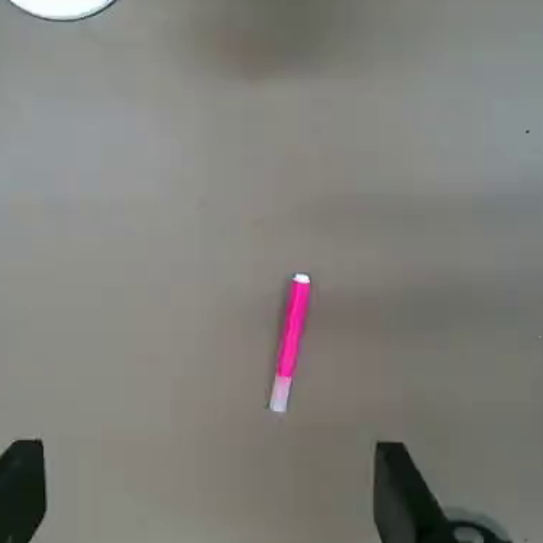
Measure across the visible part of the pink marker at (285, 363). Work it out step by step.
True size ~ 13.4 cm
Edge pixels: (277, 412), (302, 274)
Size in pixels = sqrt((302 - 277)**2 + (412 - 274)**2) = 140 px
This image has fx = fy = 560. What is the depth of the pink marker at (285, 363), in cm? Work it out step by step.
Depth = focal length * true size / size in pixels = 560 * 13.4 / 140 = 53.6 cm
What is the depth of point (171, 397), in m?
0.539
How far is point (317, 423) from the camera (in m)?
0.544
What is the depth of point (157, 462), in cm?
54.9
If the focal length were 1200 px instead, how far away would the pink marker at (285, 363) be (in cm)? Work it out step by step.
Depth = focal length * true size / size in pixels = 1200 * 13.4 / 140 = 114.9 cm
